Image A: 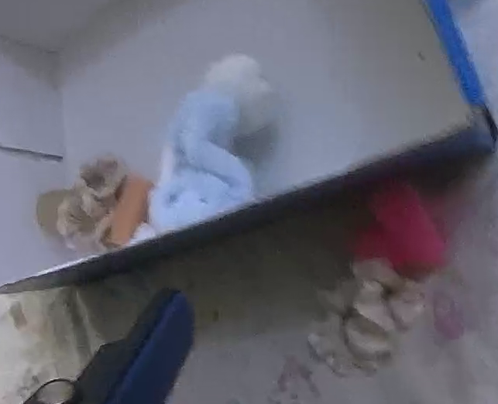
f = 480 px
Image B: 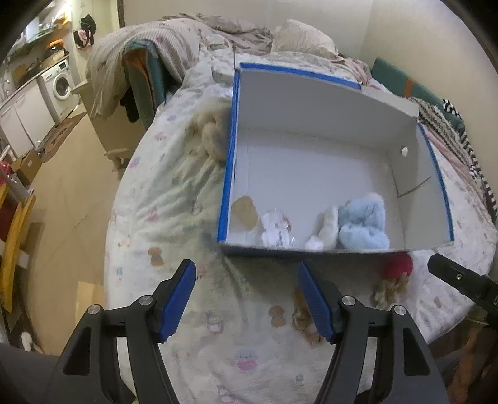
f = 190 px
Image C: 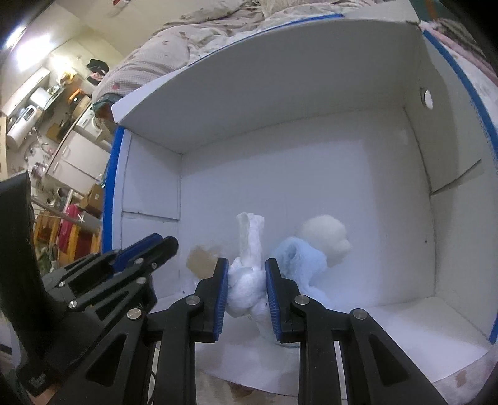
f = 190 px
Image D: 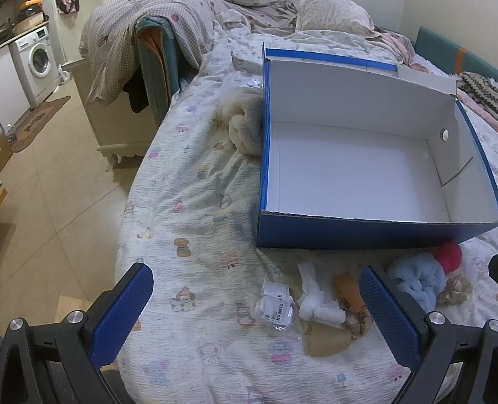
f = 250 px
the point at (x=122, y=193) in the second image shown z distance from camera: 27.9 cm
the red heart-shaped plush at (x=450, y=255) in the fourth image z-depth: 25.1 cm
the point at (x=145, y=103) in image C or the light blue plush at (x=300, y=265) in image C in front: the light blue plush at (x=300, y=265) in image C
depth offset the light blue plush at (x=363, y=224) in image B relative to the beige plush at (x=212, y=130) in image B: -6.6 cm
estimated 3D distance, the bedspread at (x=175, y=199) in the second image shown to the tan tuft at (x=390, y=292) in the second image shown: 35.9 cm
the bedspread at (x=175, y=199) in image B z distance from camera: 27.9 cm
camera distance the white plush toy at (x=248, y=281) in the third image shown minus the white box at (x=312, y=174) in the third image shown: -8.7 cm
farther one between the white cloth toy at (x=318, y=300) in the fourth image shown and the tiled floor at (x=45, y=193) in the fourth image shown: the tiled floor
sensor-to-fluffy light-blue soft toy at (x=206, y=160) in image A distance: 23.6 cm
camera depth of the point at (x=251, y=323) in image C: 14.9 cm
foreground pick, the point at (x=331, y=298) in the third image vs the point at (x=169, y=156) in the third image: the point at (x=331, y=298) in the third image
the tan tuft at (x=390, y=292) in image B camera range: 20.6 cm
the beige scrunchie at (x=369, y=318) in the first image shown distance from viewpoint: 22.5 cm
